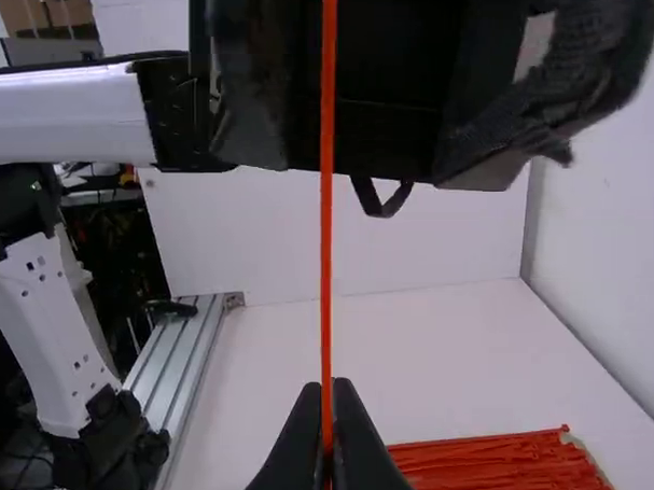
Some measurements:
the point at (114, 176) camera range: 161.4 centimetres
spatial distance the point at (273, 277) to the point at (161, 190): 28.6 centimetres
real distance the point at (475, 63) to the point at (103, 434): 48.1 centimetres
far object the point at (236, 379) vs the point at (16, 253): the point at (236, 379)
